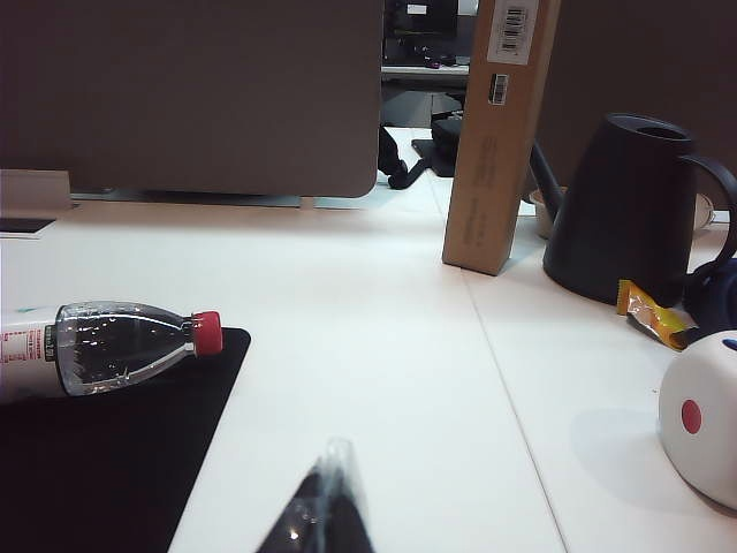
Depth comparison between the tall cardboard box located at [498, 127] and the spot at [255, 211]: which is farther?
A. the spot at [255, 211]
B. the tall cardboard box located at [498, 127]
A.
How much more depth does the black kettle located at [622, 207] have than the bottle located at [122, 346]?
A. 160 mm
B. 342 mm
A.
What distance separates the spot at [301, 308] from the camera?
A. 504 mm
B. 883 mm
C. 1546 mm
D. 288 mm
A.
